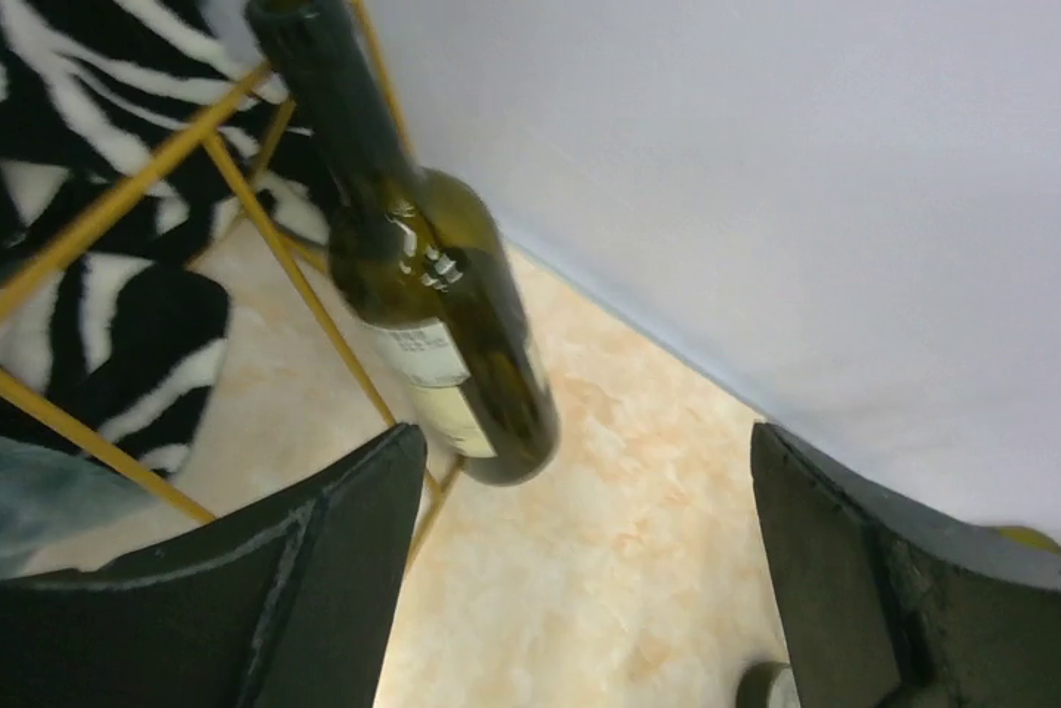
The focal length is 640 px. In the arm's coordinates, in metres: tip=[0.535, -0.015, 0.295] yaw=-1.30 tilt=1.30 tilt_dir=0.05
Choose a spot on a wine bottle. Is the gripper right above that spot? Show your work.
Wine bottle: at (416, 254)
Where the gripper would land: (283, 521)
Gap right in the image: about -0.008 m, ignoring height (the point only appears right of the landing spot because of the viewpoint)
Gap up in the image: about 0.088 m
Image right, in the arm's axes = (cos(yaw), sin(yaw)) = (cos(-1.30), sin(-1.30)) = (0.267, -0.964)
Image up, in the arm's axes = (-sin(yaw), cos(yaw)) = (0.964, 0.267)
Move = gap right * image right + gap up * image up = -0.008 * (0.267, -0.964) + 0.088 * (0.964, 0.267) = (0.083, 0.031) m
Goal = tip + move = (0.535, -0.015) + (0.083, 0.031) = (0.618, 0.016) m
Length of the move = sqrt(0.083^2 + 0.031^2) = 0.089 m
Lined up (within 0.02 m)? 0.089 >= 0.02, so no
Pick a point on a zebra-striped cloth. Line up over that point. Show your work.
Zebra-striped cloth: at (86, 74)
Where the gripper would land: (283, 521)
Gap right in the image: about -0.133 m
Gap up in the image: about 0.193 m
Image right, in the arm's axes = (cos(yaw), sin(yaw)) = (cos(-1.30), sin(-1.30)) = (0.267, -0.964)
Image up, in the arm's axes = (-sin(yaw), cos(yaw)) = (0.964, 0.267)
Move = gap right * image right + gap up * image up = -0.133 * (0.267, -0.964) + 0.193 * (0.964, 0.267) = (0.151, 0.180) m
Goal = tip + move = (0.535, -0.015) + (0.151, 0.180) = (0.686, 0.165) m
Length of the move = sqrt(0.151^2 + 0.180^2) = 0.235 m
Already lined up (within 0.02 m)? 0.235 >= 0.02, so no
